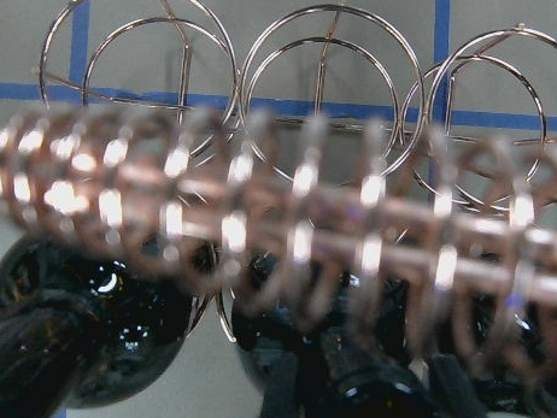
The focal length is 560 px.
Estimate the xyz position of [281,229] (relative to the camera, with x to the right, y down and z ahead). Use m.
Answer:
(0.001, 0.005, 0.145)

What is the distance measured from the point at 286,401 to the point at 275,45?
0.272 m

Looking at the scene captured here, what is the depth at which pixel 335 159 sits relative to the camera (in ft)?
1.187

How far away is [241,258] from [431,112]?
0.238 metres

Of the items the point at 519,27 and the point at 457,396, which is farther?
the point at 519,27

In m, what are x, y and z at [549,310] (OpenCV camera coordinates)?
(0.090, 0.034, 0.180)

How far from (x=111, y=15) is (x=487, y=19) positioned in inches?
9.69

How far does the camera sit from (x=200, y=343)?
1.211 ft

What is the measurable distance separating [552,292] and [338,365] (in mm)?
57

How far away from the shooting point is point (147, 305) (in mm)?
197

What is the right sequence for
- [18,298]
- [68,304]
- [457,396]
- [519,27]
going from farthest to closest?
[519,27], [18,298], [68,304], [457,396]

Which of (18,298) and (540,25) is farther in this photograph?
(540,25)

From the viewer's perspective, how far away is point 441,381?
142mm

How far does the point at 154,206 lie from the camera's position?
15.3cm

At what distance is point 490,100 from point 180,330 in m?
0.260

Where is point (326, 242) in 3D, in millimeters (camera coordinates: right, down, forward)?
(12, 9, 141)

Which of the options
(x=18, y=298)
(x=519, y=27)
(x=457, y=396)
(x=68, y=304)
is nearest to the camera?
(x=457, y=396)

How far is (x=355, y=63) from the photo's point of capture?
1.180ft

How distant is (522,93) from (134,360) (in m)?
0.297

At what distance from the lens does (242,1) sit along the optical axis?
35.8 cm

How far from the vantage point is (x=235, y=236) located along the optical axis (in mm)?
147

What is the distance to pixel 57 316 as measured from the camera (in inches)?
6.30
